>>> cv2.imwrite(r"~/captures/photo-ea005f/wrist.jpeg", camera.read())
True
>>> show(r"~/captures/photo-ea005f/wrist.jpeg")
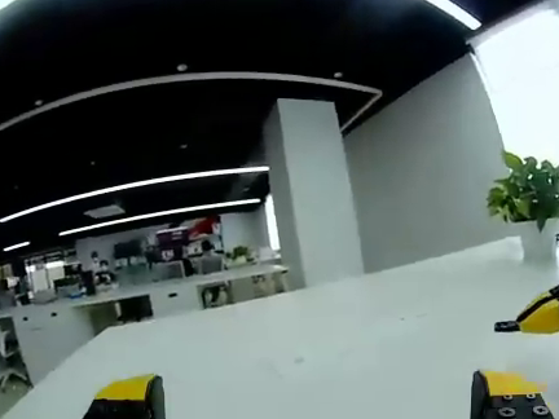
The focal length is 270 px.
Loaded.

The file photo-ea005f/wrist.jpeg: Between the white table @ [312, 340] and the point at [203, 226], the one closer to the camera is the white table @ [312, 340].
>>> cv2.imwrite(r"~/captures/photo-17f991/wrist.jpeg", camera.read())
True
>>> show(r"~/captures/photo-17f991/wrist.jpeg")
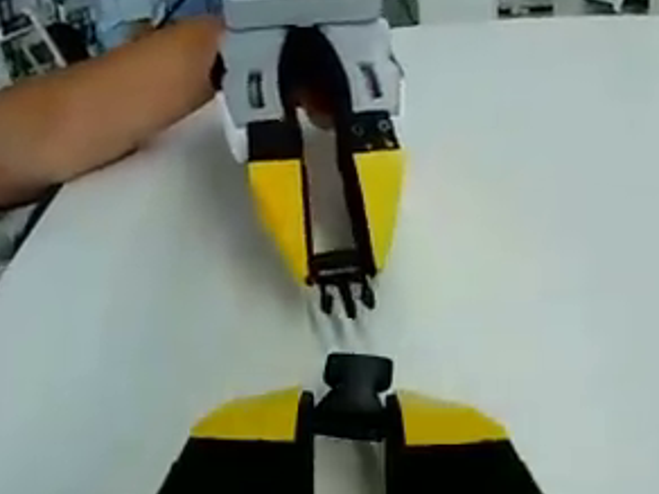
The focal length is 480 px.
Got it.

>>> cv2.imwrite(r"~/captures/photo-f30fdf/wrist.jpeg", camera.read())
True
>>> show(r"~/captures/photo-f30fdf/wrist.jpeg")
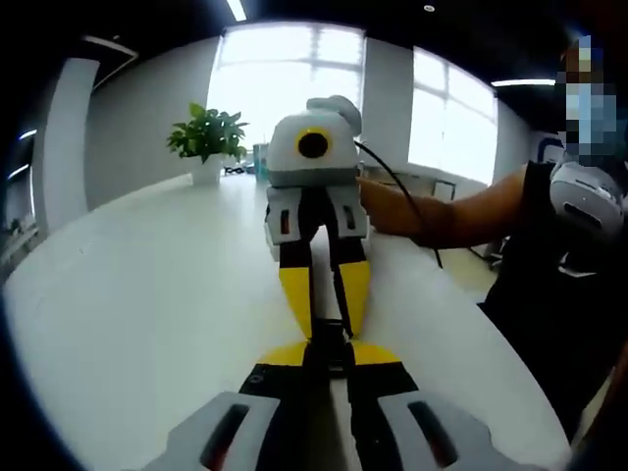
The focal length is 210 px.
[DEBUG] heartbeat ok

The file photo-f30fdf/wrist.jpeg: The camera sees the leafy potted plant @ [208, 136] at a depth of 64 centimetres.
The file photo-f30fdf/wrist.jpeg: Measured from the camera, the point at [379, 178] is 211 centimetres away.
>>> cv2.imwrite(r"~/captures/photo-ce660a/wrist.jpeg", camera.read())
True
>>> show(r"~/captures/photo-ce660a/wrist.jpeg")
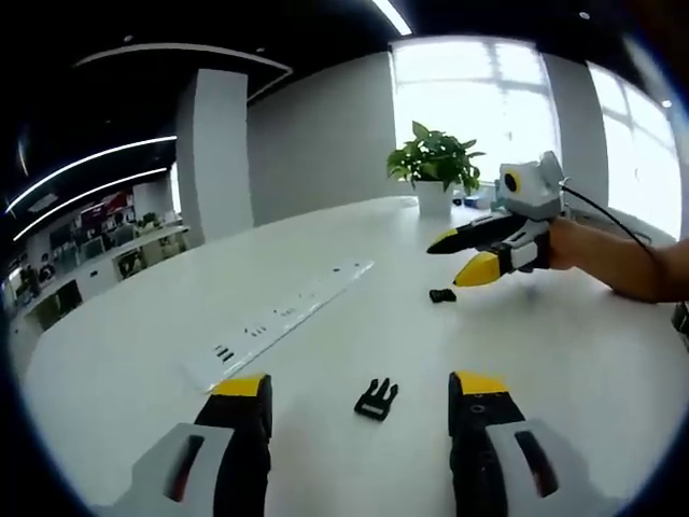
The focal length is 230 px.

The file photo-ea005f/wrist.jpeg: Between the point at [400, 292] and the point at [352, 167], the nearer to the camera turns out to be the point at [400, 292].
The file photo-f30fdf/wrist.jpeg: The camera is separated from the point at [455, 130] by 206 centimetres.
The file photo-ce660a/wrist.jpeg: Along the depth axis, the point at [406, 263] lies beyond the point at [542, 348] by 21 centimetres.
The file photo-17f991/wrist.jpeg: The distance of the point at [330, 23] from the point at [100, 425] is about 21 centimetres.
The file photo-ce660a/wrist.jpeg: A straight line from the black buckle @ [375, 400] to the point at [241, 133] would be 286 centimetres long.
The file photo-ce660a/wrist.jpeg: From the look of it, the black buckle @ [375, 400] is 13 centimetres from the camera.
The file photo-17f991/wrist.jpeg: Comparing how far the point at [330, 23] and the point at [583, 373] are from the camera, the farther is the point at [330, 23].
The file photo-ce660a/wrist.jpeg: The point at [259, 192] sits 318 centimetres from the camera.
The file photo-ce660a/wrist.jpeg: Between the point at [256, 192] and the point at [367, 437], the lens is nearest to the point at [367, 437].
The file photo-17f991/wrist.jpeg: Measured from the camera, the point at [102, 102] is 31 centimetres away.
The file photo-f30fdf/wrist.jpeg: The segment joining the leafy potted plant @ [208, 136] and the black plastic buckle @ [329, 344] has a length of 85 centimetres.
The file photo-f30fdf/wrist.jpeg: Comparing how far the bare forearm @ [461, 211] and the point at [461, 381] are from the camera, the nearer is the point at [461, 381].
